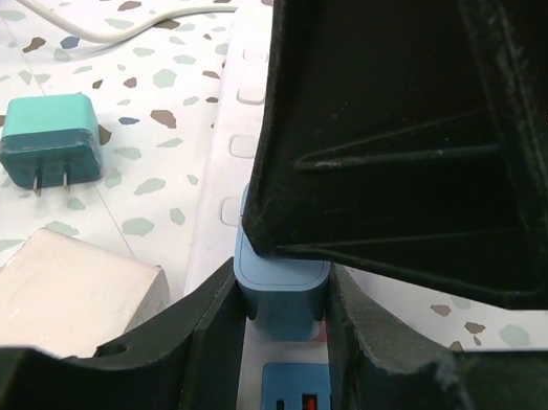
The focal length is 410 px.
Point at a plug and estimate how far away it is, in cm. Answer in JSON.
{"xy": [48, 146], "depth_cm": 19.6}
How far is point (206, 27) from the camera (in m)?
0.33
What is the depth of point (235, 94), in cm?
23.3
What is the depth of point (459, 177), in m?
0.06
